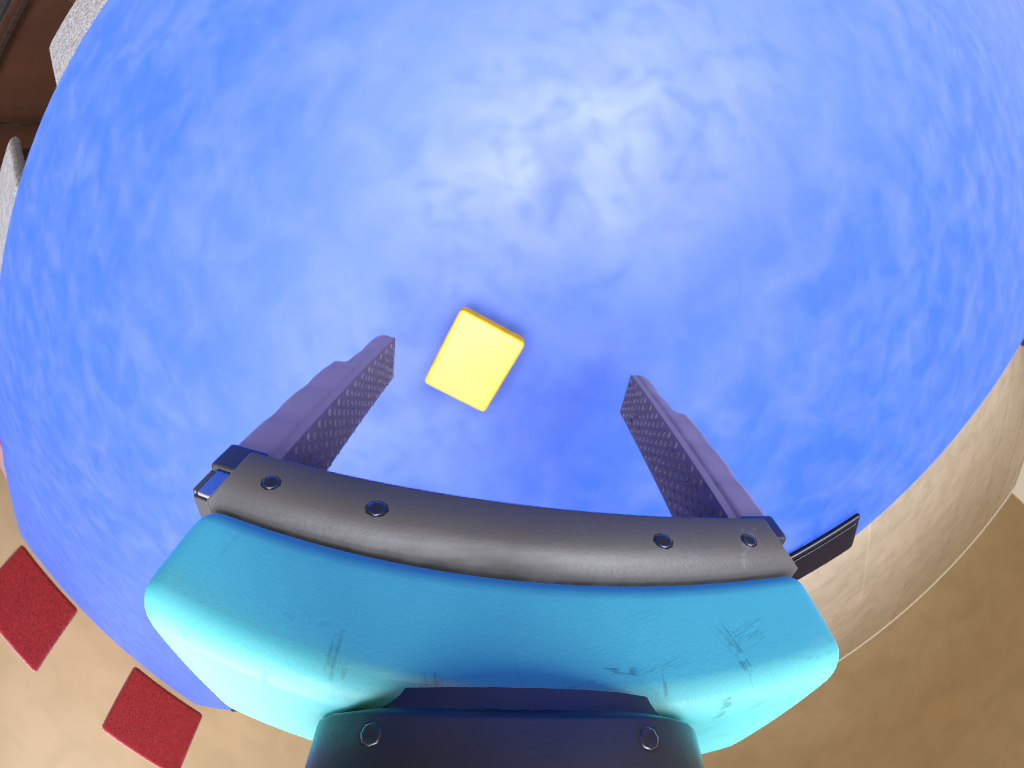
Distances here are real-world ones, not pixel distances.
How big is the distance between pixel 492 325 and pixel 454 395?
2.06 inches

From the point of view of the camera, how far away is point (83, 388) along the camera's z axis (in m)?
0.264

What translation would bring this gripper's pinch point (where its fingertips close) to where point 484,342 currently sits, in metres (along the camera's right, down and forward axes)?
(-0.016, -0.021, 0.026)

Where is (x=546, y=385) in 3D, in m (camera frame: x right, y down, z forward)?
(0.023, 0.001, 0.260)

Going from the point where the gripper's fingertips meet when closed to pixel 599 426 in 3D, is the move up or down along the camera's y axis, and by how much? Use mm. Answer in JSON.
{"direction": "down", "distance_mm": 35}

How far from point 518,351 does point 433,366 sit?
0.178 ft

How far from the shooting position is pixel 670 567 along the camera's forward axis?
65 millimetres

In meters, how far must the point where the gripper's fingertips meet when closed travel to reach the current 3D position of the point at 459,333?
0.047

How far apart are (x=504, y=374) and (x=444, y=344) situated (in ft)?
0.137

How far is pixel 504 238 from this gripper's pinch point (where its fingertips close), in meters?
0.085

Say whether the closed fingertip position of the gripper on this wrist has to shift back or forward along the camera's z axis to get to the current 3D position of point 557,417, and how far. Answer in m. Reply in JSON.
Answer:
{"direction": "forward", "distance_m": 0.061}

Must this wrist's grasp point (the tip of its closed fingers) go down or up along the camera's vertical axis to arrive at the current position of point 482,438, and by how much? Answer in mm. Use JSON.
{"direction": "down", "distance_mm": 44}

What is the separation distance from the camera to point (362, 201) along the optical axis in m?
0.212

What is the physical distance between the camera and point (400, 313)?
24.1 cm

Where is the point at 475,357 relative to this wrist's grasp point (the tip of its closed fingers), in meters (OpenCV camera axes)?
(-0.022, -0.012, 0.029)

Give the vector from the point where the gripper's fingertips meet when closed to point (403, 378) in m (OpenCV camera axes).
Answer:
(-0.074, 0.001, 0.050)

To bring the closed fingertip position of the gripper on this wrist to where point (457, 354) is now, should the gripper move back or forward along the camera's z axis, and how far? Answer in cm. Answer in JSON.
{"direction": "forward", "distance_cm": 2.9}

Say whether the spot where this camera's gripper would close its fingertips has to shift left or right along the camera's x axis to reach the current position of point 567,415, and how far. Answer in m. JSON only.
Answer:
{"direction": "right", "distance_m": 0.039}

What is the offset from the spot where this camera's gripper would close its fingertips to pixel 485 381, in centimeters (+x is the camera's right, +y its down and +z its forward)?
(-1.6, 0.3, 3.6)

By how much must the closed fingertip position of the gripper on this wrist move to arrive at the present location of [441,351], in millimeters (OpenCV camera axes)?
(-43, -16, 28)
